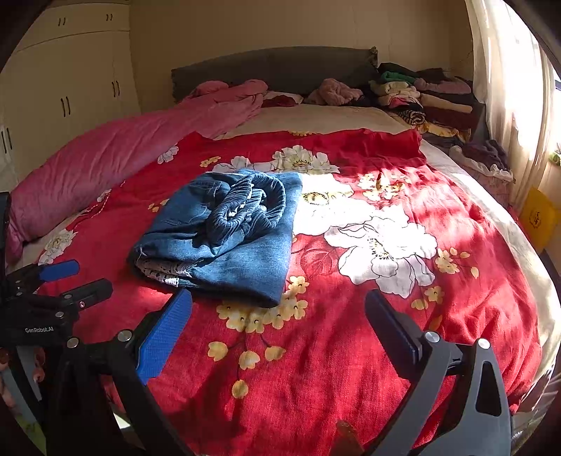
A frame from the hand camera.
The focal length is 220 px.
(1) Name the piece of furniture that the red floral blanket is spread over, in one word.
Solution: Bed
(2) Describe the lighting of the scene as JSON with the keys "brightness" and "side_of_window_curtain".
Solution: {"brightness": "bright", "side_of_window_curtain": "right"}
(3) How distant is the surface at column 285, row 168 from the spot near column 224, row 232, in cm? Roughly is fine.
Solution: ~27 centimetres
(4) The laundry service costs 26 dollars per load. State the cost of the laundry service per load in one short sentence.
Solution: The laundry service costs 26 dollars per load.
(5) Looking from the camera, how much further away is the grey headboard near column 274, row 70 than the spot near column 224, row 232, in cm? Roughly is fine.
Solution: ~140 centimetres
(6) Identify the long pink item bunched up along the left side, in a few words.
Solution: A pink blanket or bedcover
